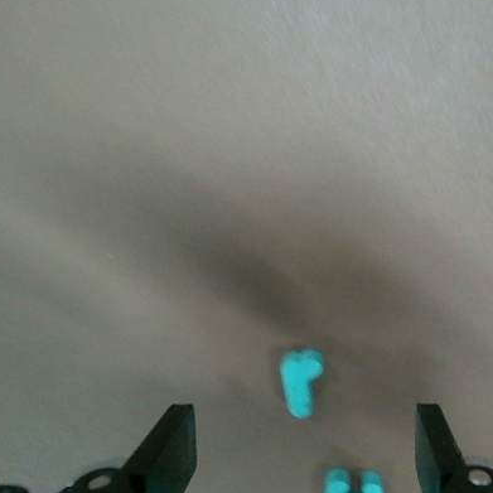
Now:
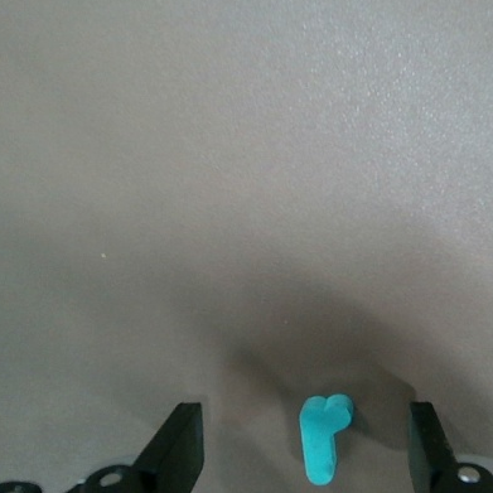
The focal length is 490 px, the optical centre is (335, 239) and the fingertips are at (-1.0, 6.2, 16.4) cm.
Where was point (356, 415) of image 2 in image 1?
[326, 365]
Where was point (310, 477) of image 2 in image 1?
[293, 412]
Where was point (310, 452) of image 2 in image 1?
[290, 393]
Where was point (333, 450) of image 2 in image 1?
[310, 392]
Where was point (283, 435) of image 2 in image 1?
[265, 380]
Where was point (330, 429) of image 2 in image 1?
[306, 376]
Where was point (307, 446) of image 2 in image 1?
[287, 389]
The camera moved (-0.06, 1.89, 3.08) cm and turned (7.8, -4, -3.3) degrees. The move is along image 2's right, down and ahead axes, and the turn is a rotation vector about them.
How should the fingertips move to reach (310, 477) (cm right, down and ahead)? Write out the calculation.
Same point in image 1: (293, 412)
Lens distortion: small
Without the rotation = (293, 412) rotated by (-7.8, 4, 3.3) degrees = (313, 488)
Parallax in y = 488 - 477 = 11 px
Pixels from centre = 488 - 239 = 249 px
Depth = (focal length * move down - pixels from centre * move ahead) / parallax = (490 * 1.89 - 249 * 3.08) / 11 = (926.1 - 766.92) / 11 = 159.18 / 11 = 14.5 cm
Right of the camera = (x - centre x) * depth / focal length = (310 - 335) * 14.5 / 490 = -0.7 cm
Down from the camera = (y - centre y) * depth / focal length = (477 - 239) * 14.5 / 490 = 7.0 cm
From the fingertips = (right, down, depth) - fingertips = (-0.7, 7.0, 14.5) - (-1.0, 6.2, 16.4) = (0.3, 0.8, -1.9) cm
Is that point where the fingertips would close? yes
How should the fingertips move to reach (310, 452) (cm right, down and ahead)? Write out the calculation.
Same point in image 1: (290, 393)
Lens distortion: small
Without the rotation = (290, 393) rotated by (-7.8, 4, 3.3) degrees = (312, 467)
Parallax in y = 467 - 452 = 15 px
Pixels from centre = 467 - 239 = 228 px
Depth = (focal length * move down - pixels from centre * move ahead) / parallax = (490 * 1.89 - 228 * 3.08) / 15 = (926.1 - 702.24) / 15 = 223.86 / 15 = 14.9 cm
Right of the camera = (x - centre x) * depth / focal length = (310 - 335) * 14.9 / 490 = -0.8 cm
Down from the camera = (y - centre y) * depth / focal length = (452 - 239) * 14.9 / 490 = 6.5 cm
From the fingertips = (right, down, depth) - fingertips = (-0.8, 6.5, 14.9) - (-1.0, 6.2, 16.4) = (0.2, 0.3, -1.5) cm
Is that point where the fingertips would close? yes
